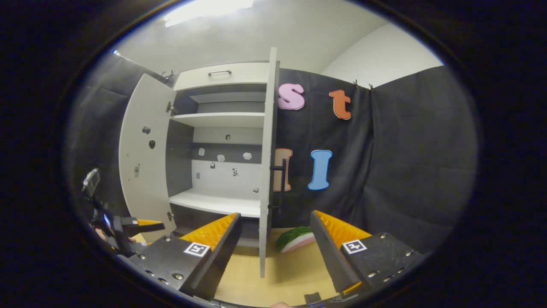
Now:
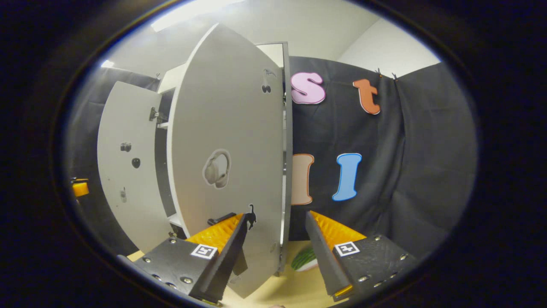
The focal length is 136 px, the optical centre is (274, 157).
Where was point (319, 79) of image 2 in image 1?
[301, 90]
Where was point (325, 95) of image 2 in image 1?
[304, 102]
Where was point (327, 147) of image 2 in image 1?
[303, 144]
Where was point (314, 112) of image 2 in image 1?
[294, 116]
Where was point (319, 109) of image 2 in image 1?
[299, 114]
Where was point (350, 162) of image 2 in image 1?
[322, 157]
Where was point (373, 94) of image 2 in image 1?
[346, 102]
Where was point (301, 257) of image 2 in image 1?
[283, 237]
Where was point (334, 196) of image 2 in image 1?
[309, 186]
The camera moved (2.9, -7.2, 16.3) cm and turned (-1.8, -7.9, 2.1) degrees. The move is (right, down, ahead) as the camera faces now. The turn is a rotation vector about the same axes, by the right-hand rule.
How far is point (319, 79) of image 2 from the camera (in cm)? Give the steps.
Match in image 1: (301, 90)
Lens distortion: too large to triangulate
Depth: about 60.9 cm
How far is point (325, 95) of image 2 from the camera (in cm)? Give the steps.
Match in image 1: (304, 102)
Lens distortion: too large to triangulate
Depth: about 61.9 cm
